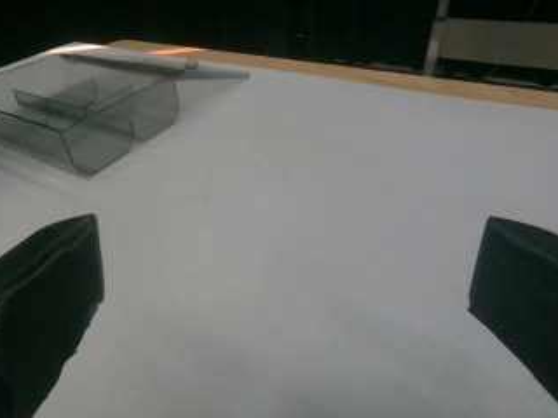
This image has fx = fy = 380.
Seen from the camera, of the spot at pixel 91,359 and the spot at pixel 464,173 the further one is the spot at pixel 464,173.
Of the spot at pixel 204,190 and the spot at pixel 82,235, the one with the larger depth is the spot at pixel 204,190.
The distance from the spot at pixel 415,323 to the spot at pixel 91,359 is 155 millimetres.
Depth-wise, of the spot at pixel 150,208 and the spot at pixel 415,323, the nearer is the spot at pixel 415,323.
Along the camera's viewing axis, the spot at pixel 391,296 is 199 millimetres out.
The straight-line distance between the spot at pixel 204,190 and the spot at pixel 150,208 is 40 millimetres.
